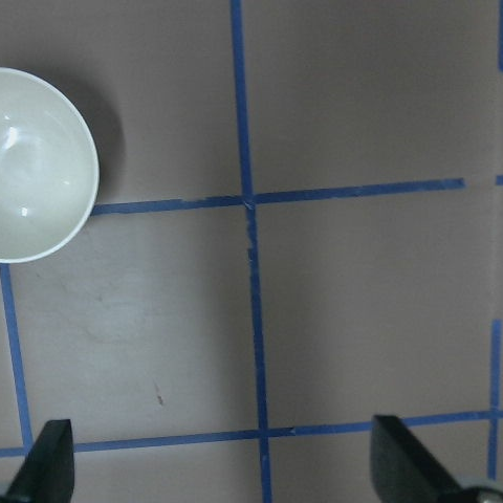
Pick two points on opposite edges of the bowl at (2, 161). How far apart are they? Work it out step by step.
Actual span ~ 15.9 cm
Edge pixels: (2, 68), (2, 262)
Span in the image = 262 - 68 = 194 px
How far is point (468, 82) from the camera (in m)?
0.443
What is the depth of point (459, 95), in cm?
44.6
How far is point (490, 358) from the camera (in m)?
0.507
